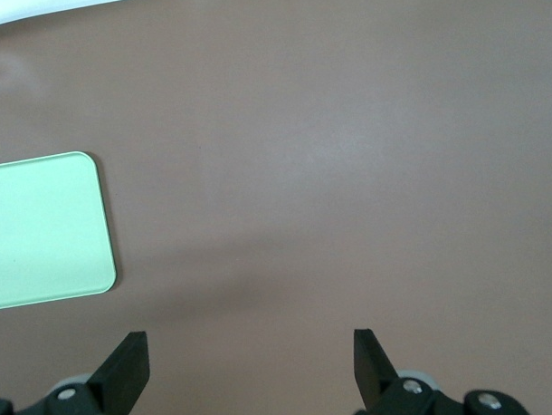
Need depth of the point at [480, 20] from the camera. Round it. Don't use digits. Sixty-two centimetres.
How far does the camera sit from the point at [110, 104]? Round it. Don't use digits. Sixty-four centimetres.
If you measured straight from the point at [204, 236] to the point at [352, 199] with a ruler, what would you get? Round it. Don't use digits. Twenty-eight centimetres.
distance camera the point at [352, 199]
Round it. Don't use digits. Sixty-four centimetres.
